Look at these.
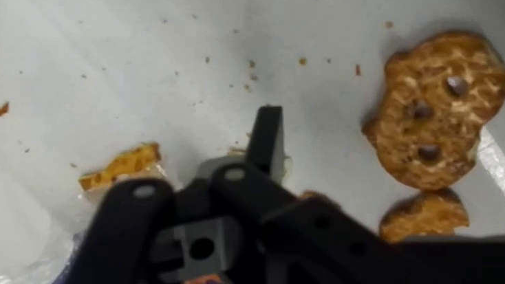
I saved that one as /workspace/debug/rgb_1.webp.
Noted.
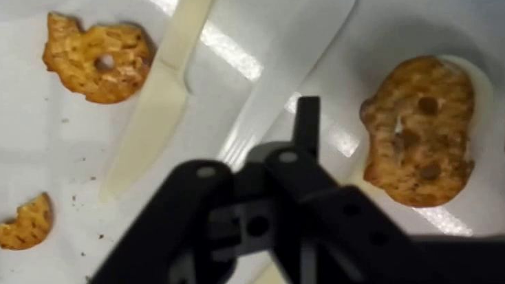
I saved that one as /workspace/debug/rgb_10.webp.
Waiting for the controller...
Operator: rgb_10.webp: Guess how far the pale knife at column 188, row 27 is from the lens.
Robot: 187 mm
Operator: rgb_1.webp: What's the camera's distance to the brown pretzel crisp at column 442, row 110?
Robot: 168 mm
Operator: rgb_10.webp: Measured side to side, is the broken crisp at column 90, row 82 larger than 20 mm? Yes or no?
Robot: yes
